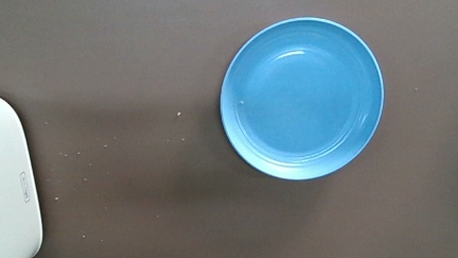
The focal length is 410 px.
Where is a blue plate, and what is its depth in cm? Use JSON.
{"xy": [303, 98], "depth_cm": 51.1}
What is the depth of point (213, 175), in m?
0.543
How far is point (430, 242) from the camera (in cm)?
57.6
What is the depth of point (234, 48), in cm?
50.1
